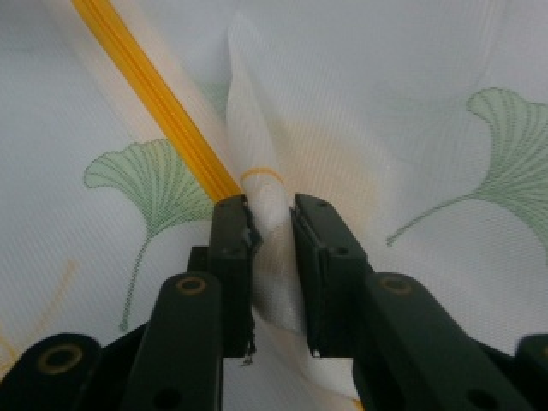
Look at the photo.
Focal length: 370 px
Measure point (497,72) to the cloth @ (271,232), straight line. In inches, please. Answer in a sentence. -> I get 4.6 inches.
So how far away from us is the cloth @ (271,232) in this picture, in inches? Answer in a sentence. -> The camera is 3.5 inches from the cloth @ (271,232).
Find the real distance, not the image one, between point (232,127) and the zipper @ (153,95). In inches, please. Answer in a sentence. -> They're about 1.3 inches apart.
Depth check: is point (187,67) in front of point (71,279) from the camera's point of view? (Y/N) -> N
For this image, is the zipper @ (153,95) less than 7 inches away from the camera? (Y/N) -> Y
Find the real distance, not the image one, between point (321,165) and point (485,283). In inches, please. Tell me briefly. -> ~2.5 inches
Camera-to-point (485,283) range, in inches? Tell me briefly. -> Estimated at 4.8 inches.
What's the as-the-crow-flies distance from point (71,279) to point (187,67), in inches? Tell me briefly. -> Around 3.3 inches.
